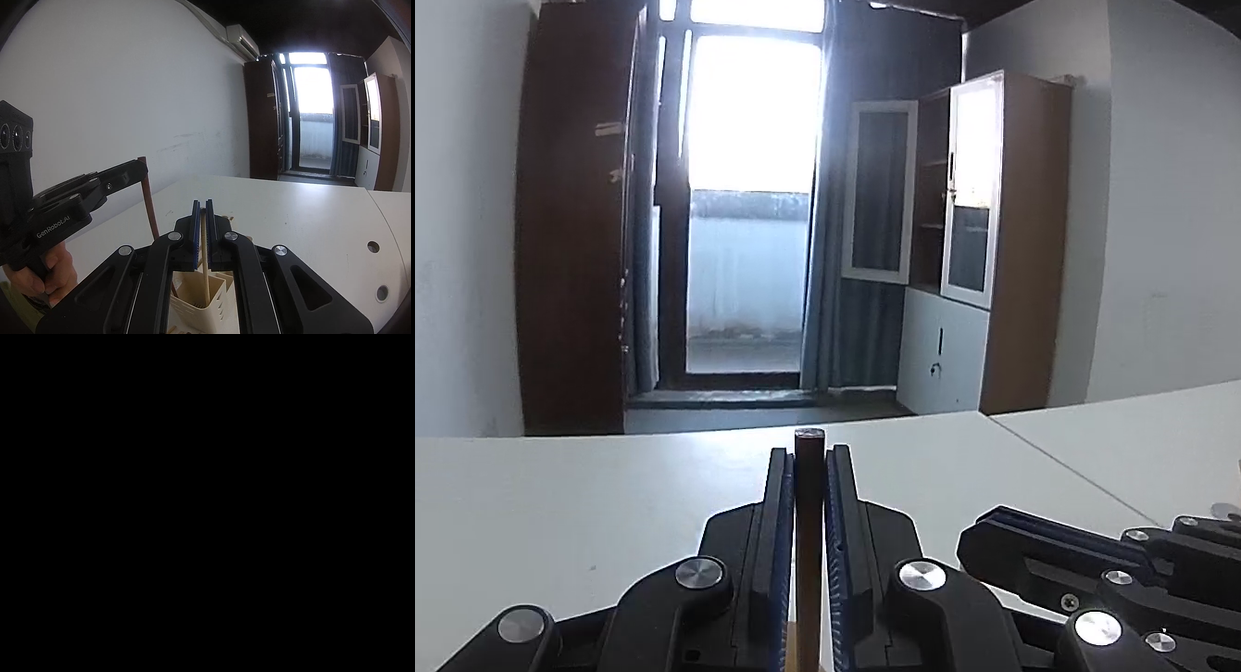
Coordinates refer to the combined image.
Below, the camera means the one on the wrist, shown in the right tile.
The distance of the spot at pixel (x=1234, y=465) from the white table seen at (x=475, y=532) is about 1.2 m.
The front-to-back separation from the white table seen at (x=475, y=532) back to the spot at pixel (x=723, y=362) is 2.8 m.
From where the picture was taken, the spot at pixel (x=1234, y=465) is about 0.8 m away.
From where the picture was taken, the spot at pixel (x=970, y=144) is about 2.4 m away.
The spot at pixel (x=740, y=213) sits 3.2 m from the camera.
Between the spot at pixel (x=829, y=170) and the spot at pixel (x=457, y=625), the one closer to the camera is the spot at pixel (x=457, y=625).
